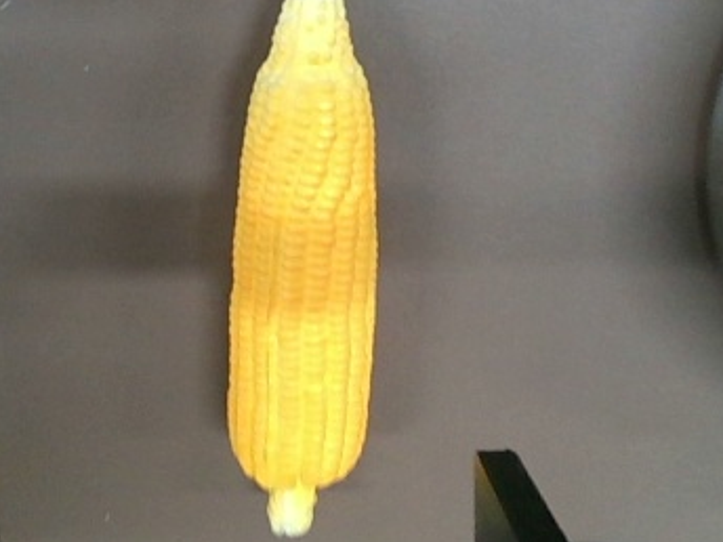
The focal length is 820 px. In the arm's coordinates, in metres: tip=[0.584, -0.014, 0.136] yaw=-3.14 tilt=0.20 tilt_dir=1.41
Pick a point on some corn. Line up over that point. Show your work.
Corn: pixel (307, 234)
Going straight down, the gripper lands at: (263, 257)
Error right in the image ≈ 0.015 m
Error up in the image ≈ 0.009 m
Image right, in the arm's axes = (cos(yaw), sin(yaw)) = (cos(-3.14), sin(-3.14)) = (-1.000, -0.002)
Image up, in the arm's axes = (-sin(yaw), cos(yaw)) = (0.002, -1.000)
Move = error right * image right + error up * image up = 0.015 * (-1.000, -0.002) + 0.009 * (0.002, -1.000) = (-0.015, -0.009) m
Goal = tip + move = (0.584, -0.014) + (-0.015, -0.009) = (0.569, -0.023) m
Distance to move = sqrt((-0.015)^2 + (-0.009)^2) = 0.017 m
Already lined up (within 0.02 m)? 0.017 < 0.02, so yes
